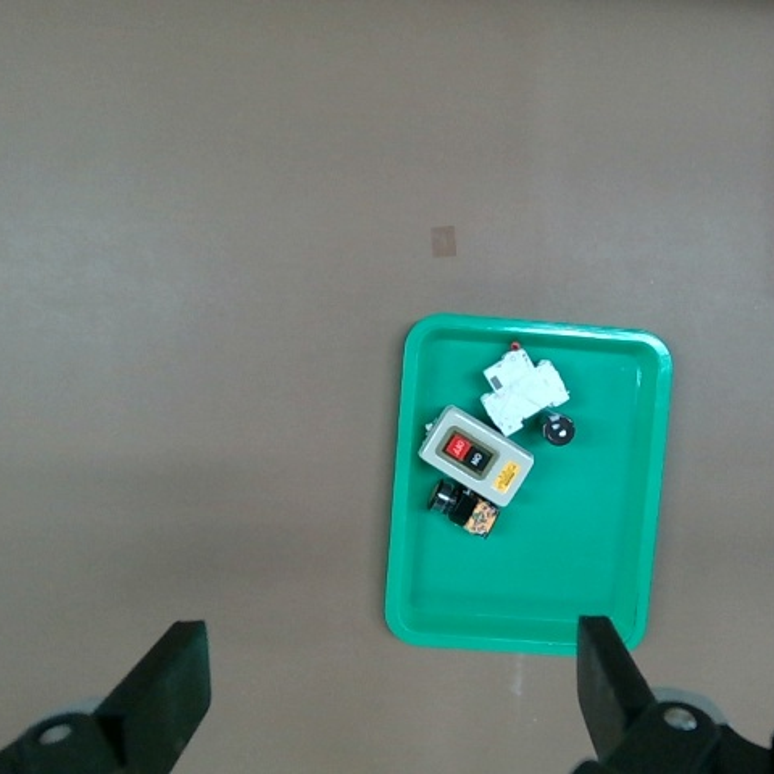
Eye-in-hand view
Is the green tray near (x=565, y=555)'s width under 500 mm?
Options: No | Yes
Yes
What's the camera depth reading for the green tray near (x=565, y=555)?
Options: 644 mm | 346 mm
644 mm
